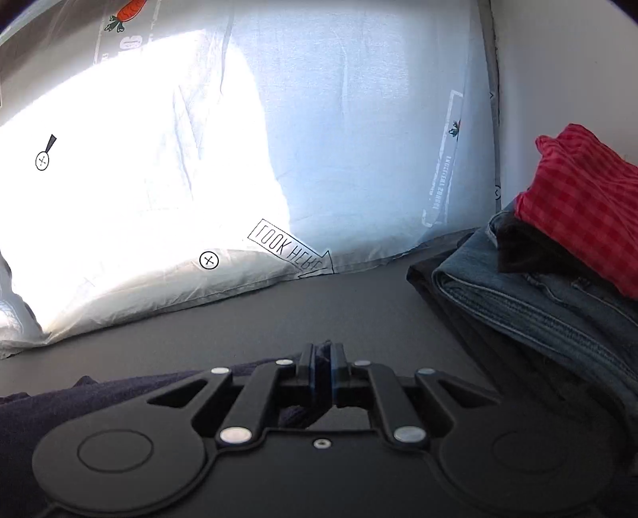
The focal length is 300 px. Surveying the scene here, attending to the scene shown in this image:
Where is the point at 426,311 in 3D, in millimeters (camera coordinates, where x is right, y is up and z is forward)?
(121, -41, 344)

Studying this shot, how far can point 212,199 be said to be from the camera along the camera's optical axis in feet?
1.211

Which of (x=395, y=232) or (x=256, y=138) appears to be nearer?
(x=256, y=138)

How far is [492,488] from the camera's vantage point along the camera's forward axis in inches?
1.44

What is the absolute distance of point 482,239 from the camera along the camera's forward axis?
0.296 metres

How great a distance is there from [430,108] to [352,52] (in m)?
0.134

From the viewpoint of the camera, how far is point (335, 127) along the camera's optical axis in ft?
1.164

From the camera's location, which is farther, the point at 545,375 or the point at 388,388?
the point at 545,375

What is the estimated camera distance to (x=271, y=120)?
331 millimetres

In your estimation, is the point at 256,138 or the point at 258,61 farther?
the point at 256,138

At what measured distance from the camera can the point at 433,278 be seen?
0.297 metres

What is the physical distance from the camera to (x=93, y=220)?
0.304m

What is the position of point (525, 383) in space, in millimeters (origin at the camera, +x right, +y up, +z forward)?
(170, -91, 200)

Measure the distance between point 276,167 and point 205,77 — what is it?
15.4 centimetres

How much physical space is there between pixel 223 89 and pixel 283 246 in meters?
0.239

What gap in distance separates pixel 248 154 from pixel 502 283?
324 millimetres

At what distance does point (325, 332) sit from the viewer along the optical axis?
1.100ft

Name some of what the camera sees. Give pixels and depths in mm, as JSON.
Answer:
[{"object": "white sheet", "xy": [160, 179], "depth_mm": 320}]
